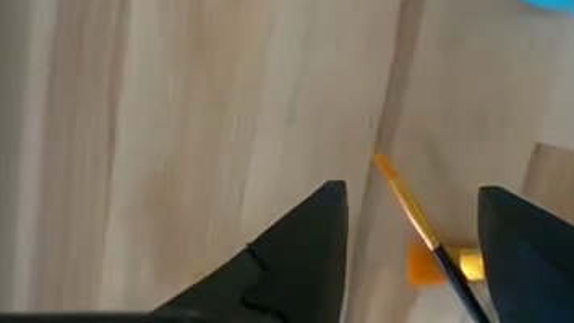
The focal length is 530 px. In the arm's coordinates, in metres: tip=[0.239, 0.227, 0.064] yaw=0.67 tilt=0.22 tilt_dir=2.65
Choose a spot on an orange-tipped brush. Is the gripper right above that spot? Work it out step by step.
Orange-tipped brush: pixel (430, 258)
Spot straight below the gripper: (415, 147)
Gap right in the picture ≈ 0.006 m
Gap up in the picture ≈ -0.038 m
Picture right, in the arm's axes = (cos(yaw), sin(yaw)) = (cos(0.67), sin(0.67)) = (0.784, 0.621)
Picture up, in the arm's axes = (-sin(yaw), cos(yaw)) = (-0.621, 0.784)
Move = gap right × picture right + gap up × picture up = 0.006 × (0.784, 0.621) + (-0.038) × (-0.621, 0.784) = (0.028, -0.026) m
Target = tip + move = (0.239, 0.227) + (0.028, -0.026) = (0.267, 0.201) m
Length of the move = √(0.028² + (-0.026)²) = 0.038 m
Lined up (within 0.02 m)? 0.038 ≥ 0.02, so no
